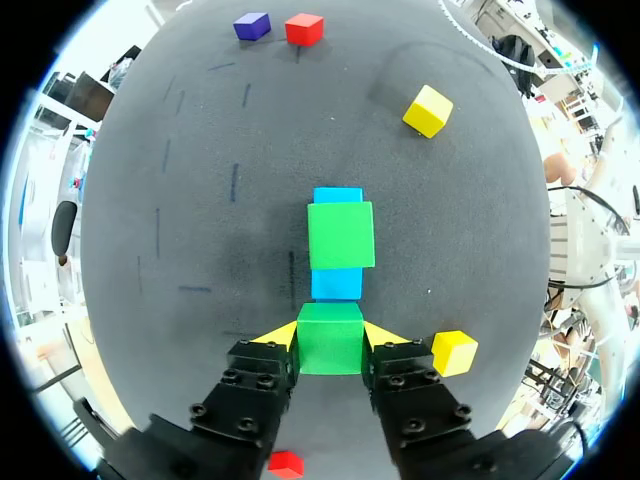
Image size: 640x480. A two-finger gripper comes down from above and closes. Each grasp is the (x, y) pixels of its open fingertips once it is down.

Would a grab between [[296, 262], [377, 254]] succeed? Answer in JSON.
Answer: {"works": true}

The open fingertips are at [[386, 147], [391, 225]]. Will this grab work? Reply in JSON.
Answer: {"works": false, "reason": "misses"}

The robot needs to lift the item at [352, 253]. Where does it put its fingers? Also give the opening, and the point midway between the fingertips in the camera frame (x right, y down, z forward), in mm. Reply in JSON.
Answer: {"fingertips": [[292, 239], [379, 236]], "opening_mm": 52, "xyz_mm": [4, -4, 124]}

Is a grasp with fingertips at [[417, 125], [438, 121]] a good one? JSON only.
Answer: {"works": false, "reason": "too_narrow"}

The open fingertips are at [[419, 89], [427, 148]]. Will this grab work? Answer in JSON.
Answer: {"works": true}

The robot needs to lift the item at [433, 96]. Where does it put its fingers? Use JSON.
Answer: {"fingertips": [[398, 100], [447, 132]]}

